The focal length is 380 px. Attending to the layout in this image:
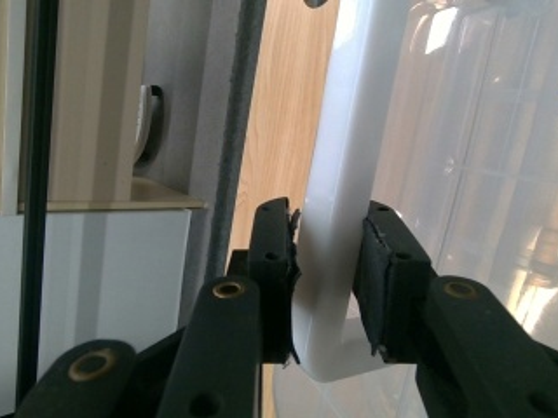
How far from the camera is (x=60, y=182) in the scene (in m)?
1.235

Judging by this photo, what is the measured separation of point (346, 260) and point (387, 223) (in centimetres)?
1.5

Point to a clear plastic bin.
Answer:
(513,175)

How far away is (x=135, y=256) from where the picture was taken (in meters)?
1.442

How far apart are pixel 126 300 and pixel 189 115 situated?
2.695 feet

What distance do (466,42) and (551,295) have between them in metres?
0.206

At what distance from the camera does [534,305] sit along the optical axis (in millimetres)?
276

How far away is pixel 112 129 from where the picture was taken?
130.1 cm

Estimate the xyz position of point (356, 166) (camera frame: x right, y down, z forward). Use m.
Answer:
(0.019, -0.011, 0.094)

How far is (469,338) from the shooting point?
0.060m

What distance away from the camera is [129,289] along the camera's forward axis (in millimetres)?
1462

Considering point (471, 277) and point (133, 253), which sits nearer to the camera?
point (471, 277)

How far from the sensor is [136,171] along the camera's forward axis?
2.050m

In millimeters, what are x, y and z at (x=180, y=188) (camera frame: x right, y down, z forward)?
(-454, -93, 1751)

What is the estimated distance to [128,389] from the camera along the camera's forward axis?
0.057 m

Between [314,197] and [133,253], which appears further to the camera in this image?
[133,253]

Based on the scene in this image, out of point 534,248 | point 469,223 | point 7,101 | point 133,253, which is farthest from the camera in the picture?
point 133,253

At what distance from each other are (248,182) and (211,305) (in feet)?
1.438
